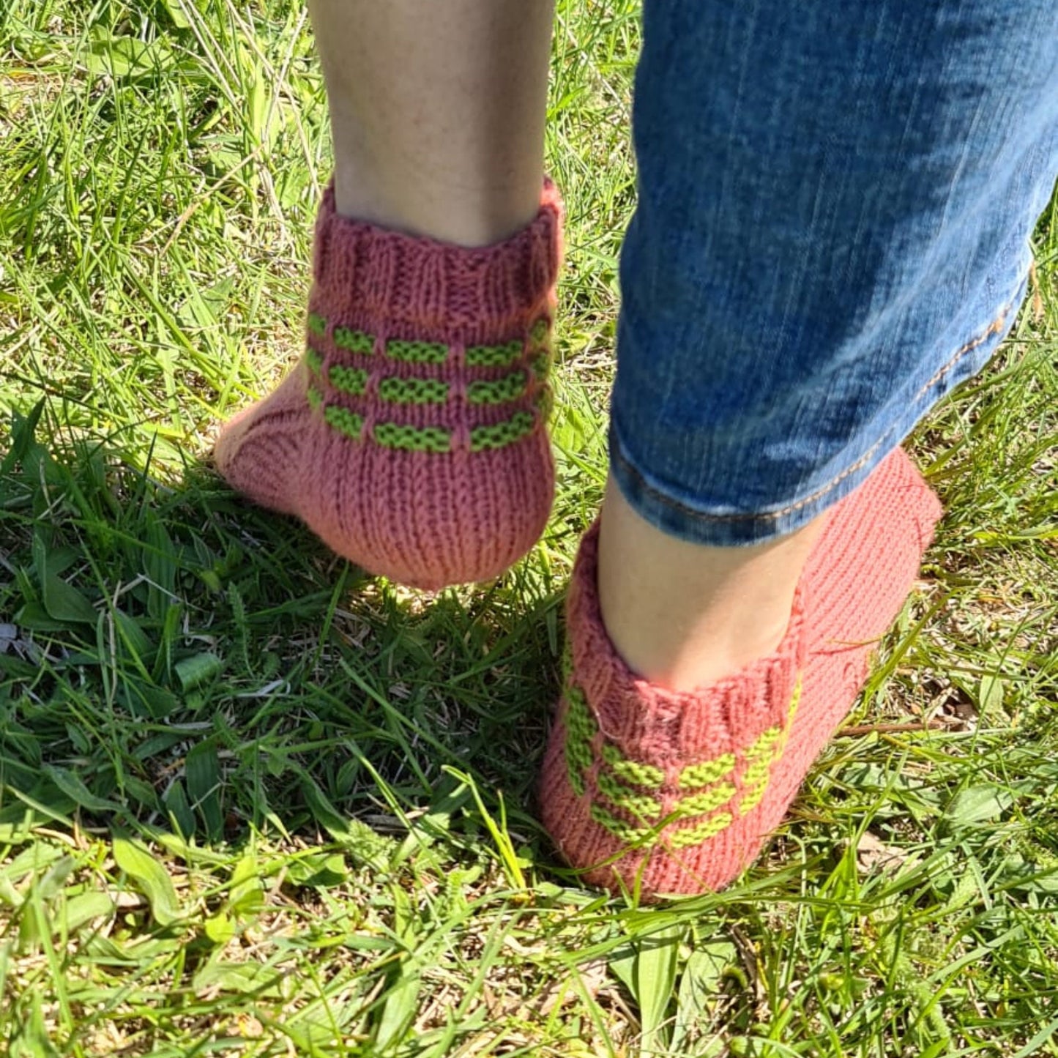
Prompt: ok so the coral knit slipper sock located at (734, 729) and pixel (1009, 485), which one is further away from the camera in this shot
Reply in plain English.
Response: My answer is pixel (1009, 485).

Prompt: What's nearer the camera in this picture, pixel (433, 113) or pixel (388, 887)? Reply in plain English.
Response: Pixel (433, 113) is closer.

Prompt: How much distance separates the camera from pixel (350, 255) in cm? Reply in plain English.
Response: Roughly 65.3 centimetres.

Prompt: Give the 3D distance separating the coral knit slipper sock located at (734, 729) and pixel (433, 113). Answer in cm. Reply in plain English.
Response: Estimated: 24.1 centimetres.

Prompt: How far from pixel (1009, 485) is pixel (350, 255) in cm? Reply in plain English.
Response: It comes to 37.6 centimetres.

